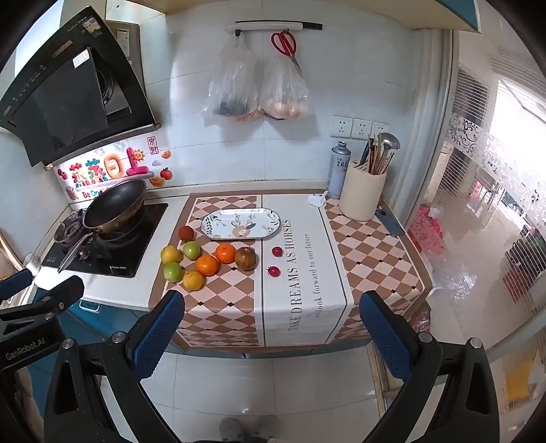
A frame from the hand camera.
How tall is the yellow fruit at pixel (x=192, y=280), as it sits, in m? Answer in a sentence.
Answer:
It's 0.051 m tall.
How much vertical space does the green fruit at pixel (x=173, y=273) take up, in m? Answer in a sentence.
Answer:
It's 0.045 m tall.
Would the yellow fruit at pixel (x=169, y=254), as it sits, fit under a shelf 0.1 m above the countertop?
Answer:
yes
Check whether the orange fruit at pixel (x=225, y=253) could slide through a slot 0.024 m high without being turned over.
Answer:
no
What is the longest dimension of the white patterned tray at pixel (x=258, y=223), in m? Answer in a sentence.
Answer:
It's about 0.286 m long.
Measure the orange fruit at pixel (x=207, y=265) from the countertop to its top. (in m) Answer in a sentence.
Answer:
I'd say 0.047 m.
